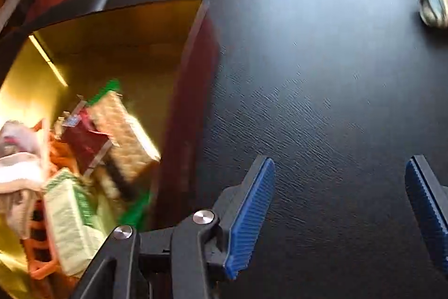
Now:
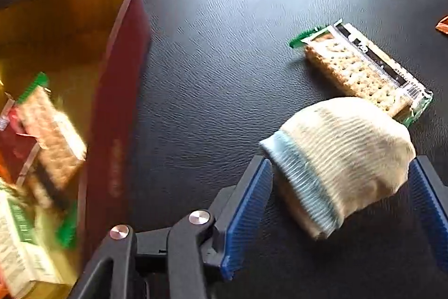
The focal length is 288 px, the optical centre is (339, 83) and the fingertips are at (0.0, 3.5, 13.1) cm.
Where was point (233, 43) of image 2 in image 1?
[298, 59]
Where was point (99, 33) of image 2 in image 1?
[171, 46]
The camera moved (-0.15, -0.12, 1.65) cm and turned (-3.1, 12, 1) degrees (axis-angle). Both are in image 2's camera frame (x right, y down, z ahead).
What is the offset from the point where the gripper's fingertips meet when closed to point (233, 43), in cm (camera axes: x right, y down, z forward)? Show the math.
Same point in image 1: (298, 59)
Lens distortion: small
With the camera's turn undone = (298, 59) rotated by (3.1, -12, -1) degrees = (233, 43)
Shift in x = 233 - 233 = 0 px, too small to triangulate
Depth ≈ 22.1 cm
Right of the camera ≈ -8.6 cm
Down from the camera ≈ -3.2 cm
From the fingertips = (right, down, depth) - fingertips = (-8.6, -3.2, 22.1) - (0.0, 3.5, 13.1) = (-8.6, -6.7, 9.0) cm
Would the fingertips close on that exact spot? no
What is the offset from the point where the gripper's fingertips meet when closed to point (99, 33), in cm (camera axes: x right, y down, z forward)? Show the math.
Same point in image 1: (171, 46)
Lens distortion: too large to triangulate
Depth ≈ 18.7 cm
Right of the camera ≈ -21.3 cm
Down from the camera ≈ -4.5 cm
From the fingertips = (right, down, depth) - fingertips = (-21.3, -4.5, 18.7) - (0.0, 3.5, 13.1) = (-21.3, -8.0, 5.6) cm
Would the fingertips close on that exact spot? no
